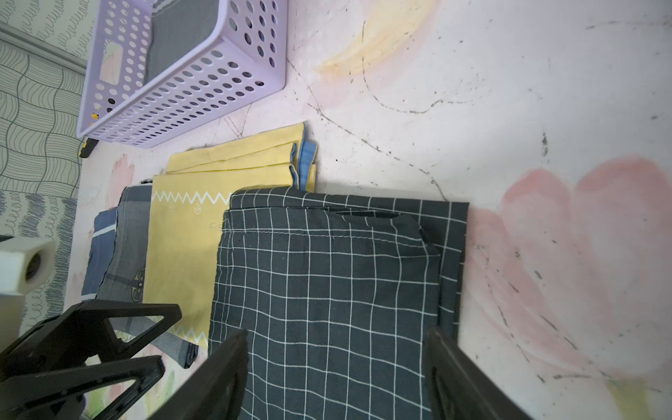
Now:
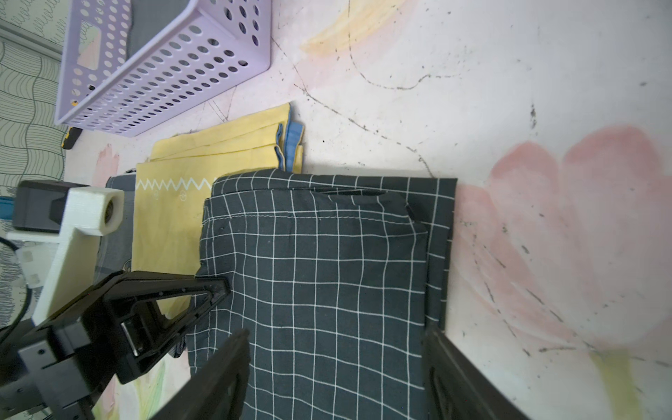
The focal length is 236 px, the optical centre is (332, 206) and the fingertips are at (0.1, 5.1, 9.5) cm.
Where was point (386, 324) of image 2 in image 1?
[398, 344]
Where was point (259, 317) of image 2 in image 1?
[272, 334]
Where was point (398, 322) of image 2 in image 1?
[411, 343]
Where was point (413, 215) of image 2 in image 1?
[426, 237]
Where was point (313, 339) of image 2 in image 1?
[325, 356]
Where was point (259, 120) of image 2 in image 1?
[274, 138]
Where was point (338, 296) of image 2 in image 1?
[351, 315]
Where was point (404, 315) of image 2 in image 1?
[416, 337]
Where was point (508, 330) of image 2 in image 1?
[521, 355]
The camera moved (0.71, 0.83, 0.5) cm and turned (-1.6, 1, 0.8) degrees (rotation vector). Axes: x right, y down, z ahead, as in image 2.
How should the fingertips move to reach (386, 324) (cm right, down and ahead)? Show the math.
Same point in image 1: (398, 344)
Lens distortion: small, but non-square pixels can throw off triangulation
Depth by eye ≈ 15.4 cm
Right of the camera ≈ 3.5 cm
Down from the camera ≈ 7.2 cm
Offset = (right, down, depth) − fingertips = (3.5, 7.2, 15.4) − (0.1, 5.1, 9.5) = (3.4, 2.1, 5.9) cm
If I closed now, would that point be between the fingertips? no
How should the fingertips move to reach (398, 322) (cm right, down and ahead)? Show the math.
Same point in image 1: (411, 343)
Lens distortion: small, but non-square pixels can throw off triangulation
Depth by eye ≈ 15.0 cm
Right of the camera ≈ 4.2 cm
Down from the camera ≈ 6.9 cm
Offset = (right, down, depth) − fingertips = (4.2, 6.9, 15.0) − (0.1, 5.1, 9.5) = (4.1, 1.8, 5.5) cm
If I closed now, would that point be between the fingertips? no
